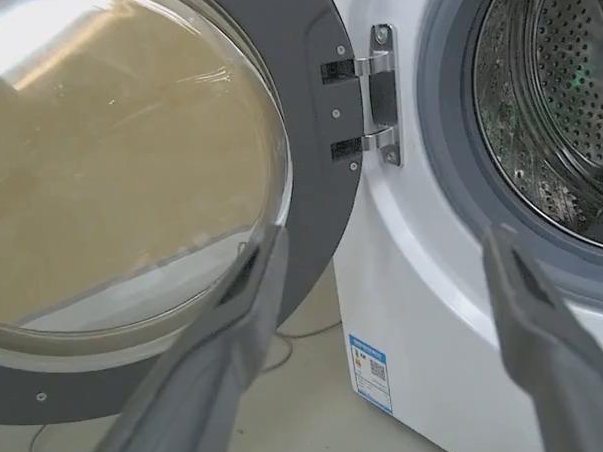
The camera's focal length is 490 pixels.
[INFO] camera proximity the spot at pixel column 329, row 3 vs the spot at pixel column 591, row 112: spot at pixel column 329, row 3
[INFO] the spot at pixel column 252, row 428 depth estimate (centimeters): 75.6
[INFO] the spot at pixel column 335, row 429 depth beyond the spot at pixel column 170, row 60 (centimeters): 35.6
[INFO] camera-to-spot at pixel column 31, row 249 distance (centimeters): 38.0
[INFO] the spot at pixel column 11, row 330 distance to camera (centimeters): 39.6
